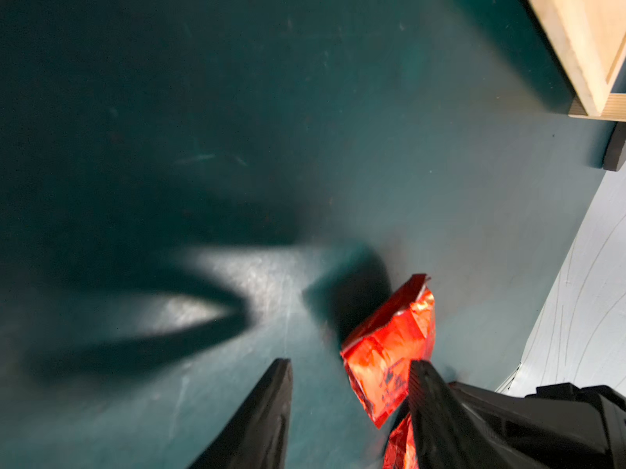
### how far left or right do the fingers have to go to be in line with the red sachet at (394, 339)
Reply in plain English.
Compared with the fingertips, the red sachet at (394, 339) sits off to the side by 2.0 cm right.

### how far is the red sachet at (394, 339) in front of gripper along the direction its pointing
Reply in plain English.
The fingertips would draw even with the red sachet at (394, 339) after a forward move of 2.6 cm.

